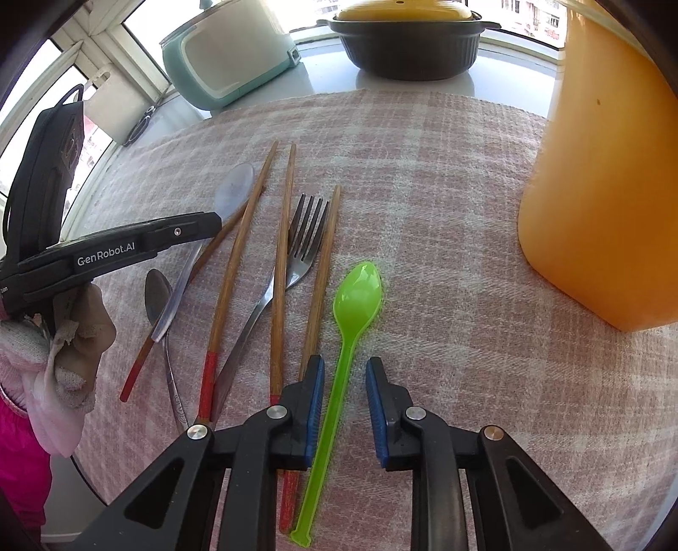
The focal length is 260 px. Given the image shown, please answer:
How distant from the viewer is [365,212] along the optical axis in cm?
15.4

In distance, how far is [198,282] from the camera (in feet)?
0.563

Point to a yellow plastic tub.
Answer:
[607,178]

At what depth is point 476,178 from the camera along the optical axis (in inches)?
5.61

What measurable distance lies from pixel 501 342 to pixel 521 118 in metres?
0.198

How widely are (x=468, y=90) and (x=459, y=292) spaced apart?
21.3cm

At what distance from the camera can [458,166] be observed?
0.485 ft

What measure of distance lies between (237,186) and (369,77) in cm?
18.6

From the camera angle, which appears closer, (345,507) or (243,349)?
(345,507)

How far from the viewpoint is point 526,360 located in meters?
0.107

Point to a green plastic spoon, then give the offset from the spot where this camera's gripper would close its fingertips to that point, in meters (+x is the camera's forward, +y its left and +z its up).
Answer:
[356,296], offset (0.001, -0.006, 0.036)

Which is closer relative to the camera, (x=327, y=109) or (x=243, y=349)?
(x=243, y=349)

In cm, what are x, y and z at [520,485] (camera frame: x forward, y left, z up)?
(4.4, -5.0, -5.3)

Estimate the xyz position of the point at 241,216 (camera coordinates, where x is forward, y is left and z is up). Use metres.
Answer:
(0.180, 0.075, 0.059)

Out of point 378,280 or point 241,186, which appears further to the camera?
point 241,186

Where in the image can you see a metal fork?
(304, 246)

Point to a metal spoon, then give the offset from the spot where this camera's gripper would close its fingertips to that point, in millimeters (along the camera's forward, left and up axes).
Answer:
(159, 292), offset (40, 145, 39)

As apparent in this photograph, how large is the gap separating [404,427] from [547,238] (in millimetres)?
105

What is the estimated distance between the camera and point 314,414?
8.0cm

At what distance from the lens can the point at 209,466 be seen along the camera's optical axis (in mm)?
58

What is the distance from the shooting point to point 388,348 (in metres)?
0.128
